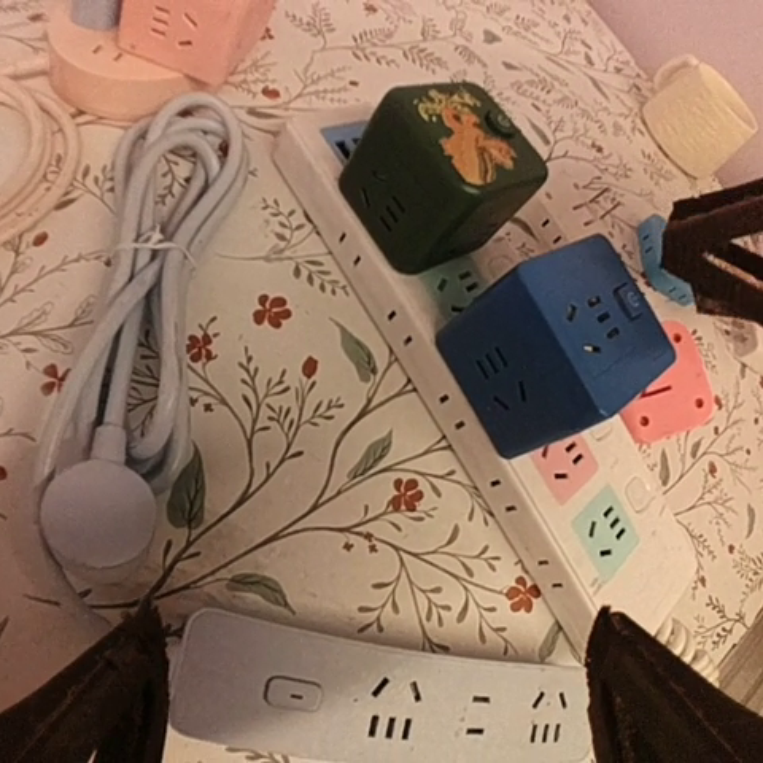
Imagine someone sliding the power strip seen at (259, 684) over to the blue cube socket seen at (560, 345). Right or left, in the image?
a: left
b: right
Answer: b: right
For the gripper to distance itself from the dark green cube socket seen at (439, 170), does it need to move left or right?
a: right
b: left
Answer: b: left
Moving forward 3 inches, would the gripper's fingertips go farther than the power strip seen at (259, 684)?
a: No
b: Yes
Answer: b: Yes
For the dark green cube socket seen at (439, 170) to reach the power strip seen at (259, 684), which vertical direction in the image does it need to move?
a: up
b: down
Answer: b: down
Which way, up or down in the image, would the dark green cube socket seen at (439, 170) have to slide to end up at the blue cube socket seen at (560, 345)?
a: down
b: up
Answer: a: down
